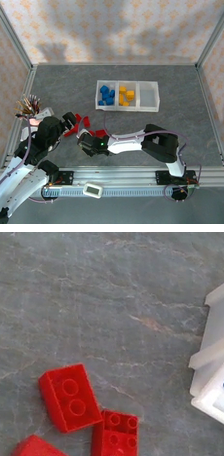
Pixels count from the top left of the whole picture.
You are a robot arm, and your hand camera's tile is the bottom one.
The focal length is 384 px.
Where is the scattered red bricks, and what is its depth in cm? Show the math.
Position in the image: (112, 451)
Endpoints: (92, 451), (137, 454)
Span in pixels = √((137 - 92)² + (454 - 451)²) = 45 px
Physical span ≈ 3.5 cm
Depth = focal length · physical span / span in pixels = 384 · 3.5 / 45 = 29.9 cm
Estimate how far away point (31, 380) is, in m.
0.296
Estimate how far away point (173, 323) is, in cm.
40.0
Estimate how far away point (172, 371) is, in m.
0.377
